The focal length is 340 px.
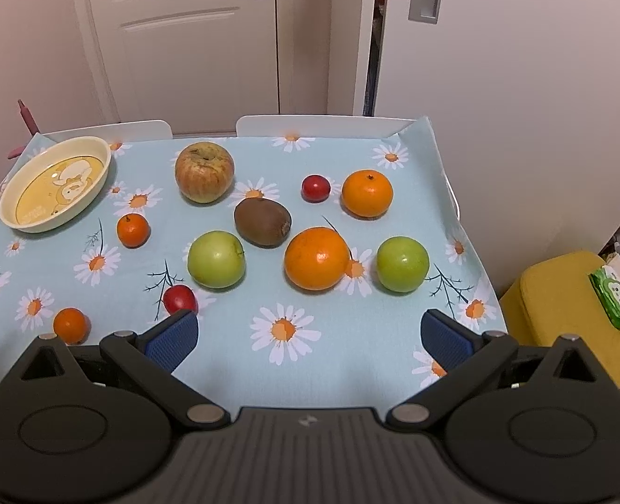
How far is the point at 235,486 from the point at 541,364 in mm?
72

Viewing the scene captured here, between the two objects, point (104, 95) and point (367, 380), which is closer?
point (367, 380)

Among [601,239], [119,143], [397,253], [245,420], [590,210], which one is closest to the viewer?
[245,420]

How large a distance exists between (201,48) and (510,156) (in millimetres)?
1138

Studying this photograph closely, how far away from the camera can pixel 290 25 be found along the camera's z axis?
3.531 ft

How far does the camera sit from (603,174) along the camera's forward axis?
2.056ft

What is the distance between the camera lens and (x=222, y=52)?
115.1 centimetres

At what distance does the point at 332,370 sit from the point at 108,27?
1470 mm

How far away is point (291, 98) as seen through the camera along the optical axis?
4.343 feet

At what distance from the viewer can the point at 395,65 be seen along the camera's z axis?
0.472 metres

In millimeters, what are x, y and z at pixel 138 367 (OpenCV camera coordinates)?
(-41, 28, 73)

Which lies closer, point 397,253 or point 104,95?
point 397,253

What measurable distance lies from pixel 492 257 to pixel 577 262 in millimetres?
261

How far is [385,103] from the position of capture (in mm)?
525

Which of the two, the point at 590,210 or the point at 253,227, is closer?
the point at 253,227

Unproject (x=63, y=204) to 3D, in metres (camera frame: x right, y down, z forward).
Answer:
(-0.343, -0.060, 0.397)

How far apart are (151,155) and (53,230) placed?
0.603 ft

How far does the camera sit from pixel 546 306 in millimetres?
680

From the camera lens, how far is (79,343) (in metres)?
0.282

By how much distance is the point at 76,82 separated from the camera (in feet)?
3.464

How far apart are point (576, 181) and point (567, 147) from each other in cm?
12.9

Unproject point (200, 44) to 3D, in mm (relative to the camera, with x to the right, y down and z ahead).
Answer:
(-419, -784, 1120)

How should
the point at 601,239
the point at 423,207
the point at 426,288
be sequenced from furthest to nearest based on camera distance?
the point at 601,239 → the point at 423,207 → the point at 426,288
